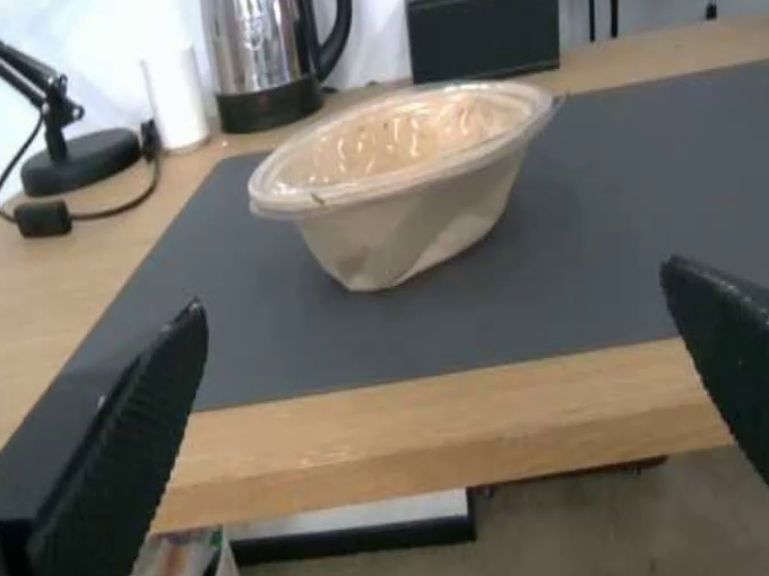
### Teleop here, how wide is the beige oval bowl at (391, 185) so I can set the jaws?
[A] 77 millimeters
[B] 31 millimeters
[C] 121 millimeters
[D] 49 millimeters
C

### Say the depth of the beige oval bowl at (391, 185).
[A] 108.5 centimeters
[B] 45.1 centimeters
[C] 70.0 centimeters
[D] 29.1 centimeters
D

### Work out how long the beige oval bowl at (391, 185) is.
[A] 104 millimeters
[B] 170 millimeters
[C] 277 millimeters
B

